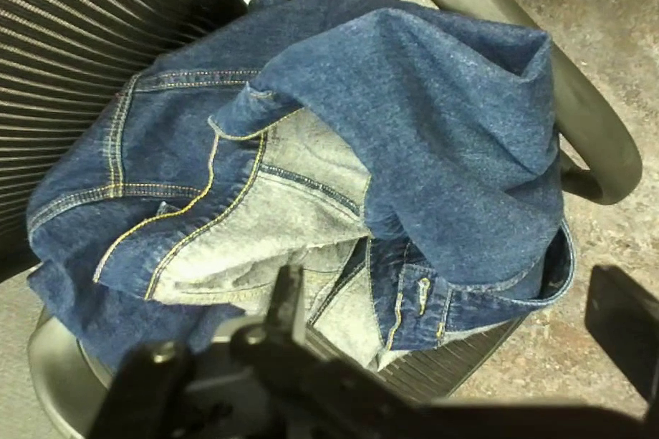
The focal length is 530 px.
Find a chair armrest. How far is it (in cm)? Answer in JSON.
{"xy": [604, 162], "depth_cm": 32.6}
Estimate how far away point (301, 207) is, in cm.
37.2
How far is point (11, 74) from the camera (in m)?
0.332
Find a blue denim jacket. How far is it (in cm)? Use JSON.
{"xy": [453, 120], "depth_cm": 29.3}
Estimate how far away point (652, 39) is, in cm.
91.6
